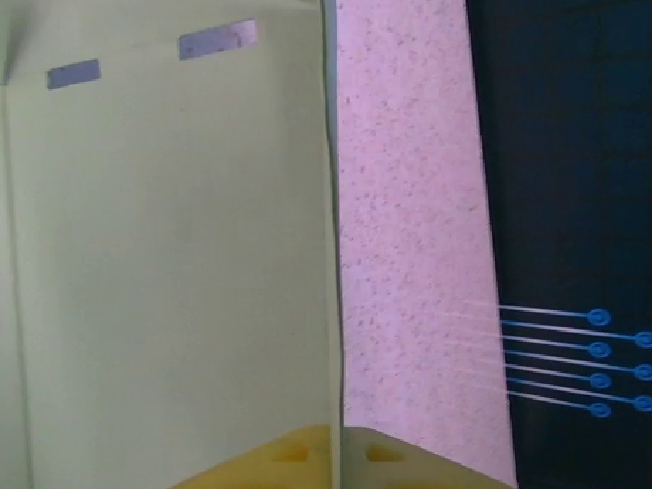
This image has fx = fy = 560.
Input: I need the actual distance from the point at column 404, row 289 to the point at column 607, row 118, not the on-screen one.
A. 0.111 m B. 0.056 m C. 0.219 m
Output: C
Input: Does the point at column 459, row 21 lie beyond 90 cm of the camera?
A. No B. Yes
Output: A
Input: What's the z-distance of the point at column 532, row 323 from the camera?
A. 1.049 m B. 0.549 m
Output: B
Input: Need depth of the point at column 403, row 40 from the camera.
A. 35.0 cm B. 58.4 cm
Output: A
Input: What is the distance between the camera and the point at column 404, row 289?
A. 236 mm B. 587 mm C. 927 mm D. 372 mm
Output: D
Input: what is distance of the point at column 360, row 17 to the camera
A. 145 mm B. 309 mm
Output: B
